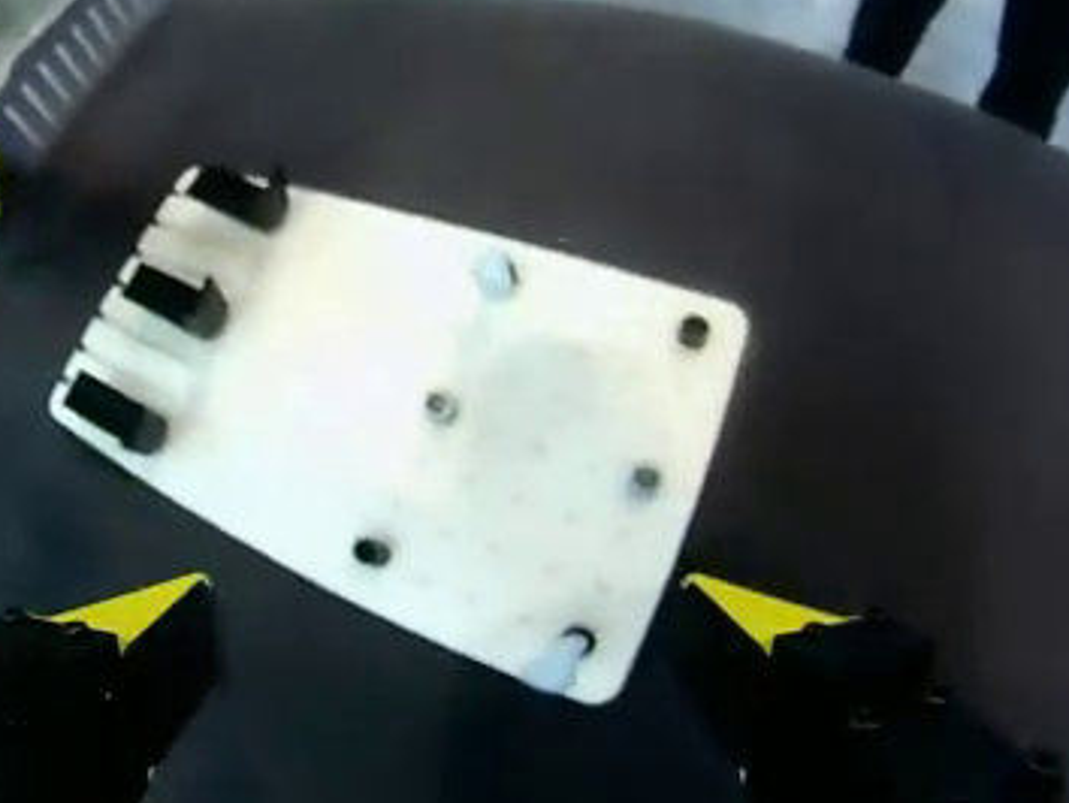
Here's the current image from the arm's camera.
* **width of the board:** 6.3 in
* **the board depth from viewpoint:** 9.6 in
